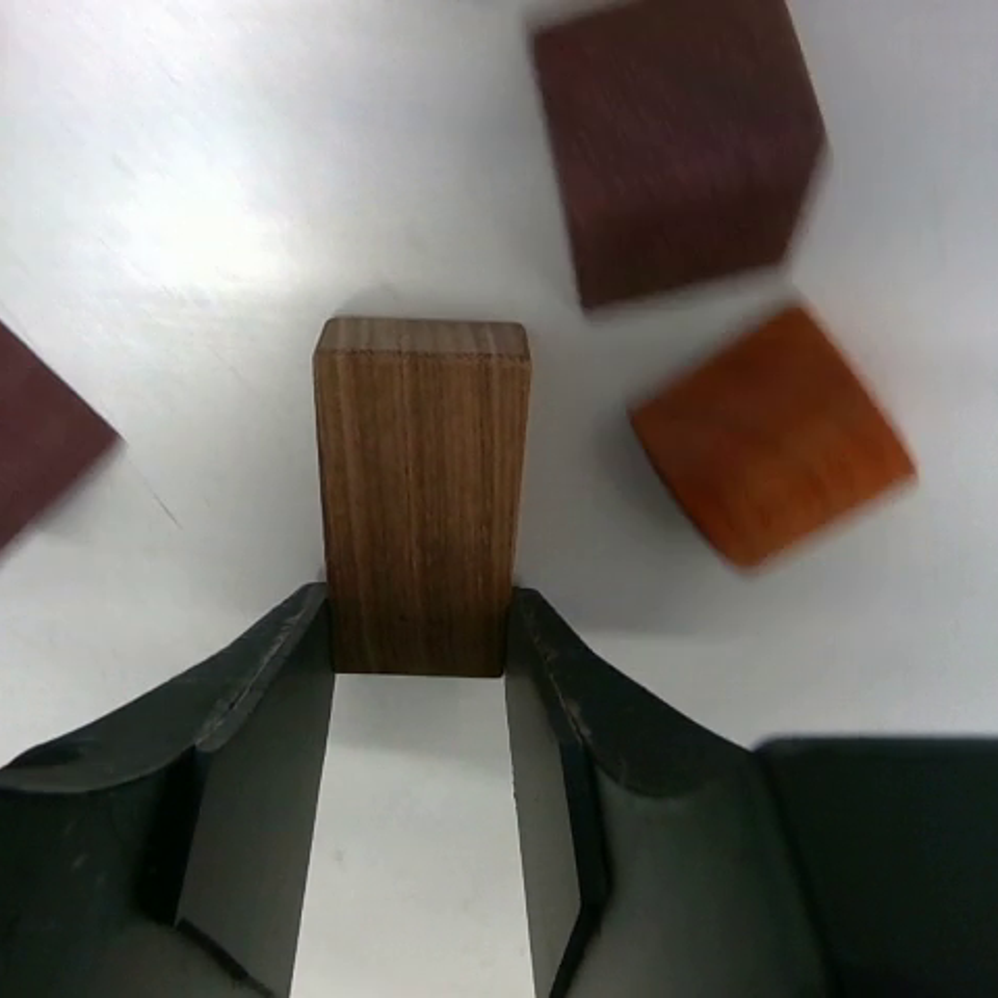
Two claims: the brown wood bar at column 421, row 489 is to the left of the reddish-orange block at column 772, row 435, or the brown wood bar at column 421, row 489 is to the right of the reddish-orange block at column 772, row 435, from the camera's view. Which direction appears in the false claim: left or right?
Answer:
Right.
In standard pixel coordinates, does the brown wood bar at column 421, row 489 have a smaller x-coordinate than the dark brown cube at column 678, row 136?
Answer:
Yes.
Rotating the image by a half turn, which half holds the dark brown cube at column 678, row 136, left or right?
Answer:
Left.
